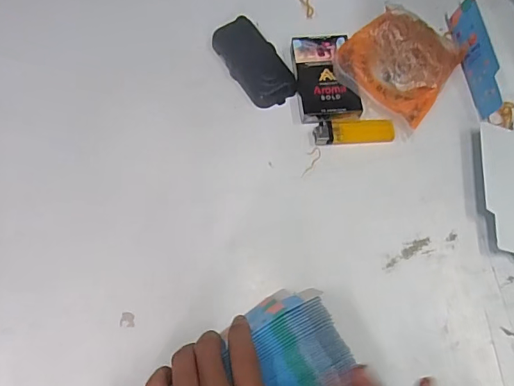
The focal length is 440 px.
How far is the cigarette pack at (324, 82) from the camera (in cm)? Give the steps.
Opposite edges: (318, 36), (331, 118)
True size ≈ 8.8 cm
Size in pixels = √((331 − 318)² + (118 − 36)²) = 83 px
Distance from the camera = focal length × true size ÷ size in pixels = 440 × 8.8 ÷ 83 = 46.7 cm
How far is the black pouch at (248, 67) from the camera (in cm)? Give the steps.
Opposite edges: (226, 23), (282, 104)
True size ≈ 10.6 cm
Size in pixels = √((282 − 226)² + (104 − 23)²) = 98 px
Distance from the camera = focal length × true size ÷ size in pixels = 440 × 10.6 ÷ 98 = 47.6 cm
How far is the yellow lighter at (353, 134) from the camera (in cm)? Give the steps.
Opposite edges: (312, 133), (394, 129)
True size ≈ 8.5 cm
Size in pixels = √((394 − 312)² + (133 − 129)²) = 82 px
Distance from the camera = focal length × true size ÷ size in pixels = 440 × 8.5 ÷ 82 = 45.6 cm
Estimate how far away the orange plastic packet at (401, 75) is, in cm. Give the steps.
Opposite edges: (345, 41), (436, 100)
True size ≈ 11.6 cm
Size in pixels = √((436 − 345)² + (100 − 41)²) = 108 px
Distance from the camera = focal length × true size ÷ size in pixels = 440 × 11.6 ÷ 108 = 47.3 cm
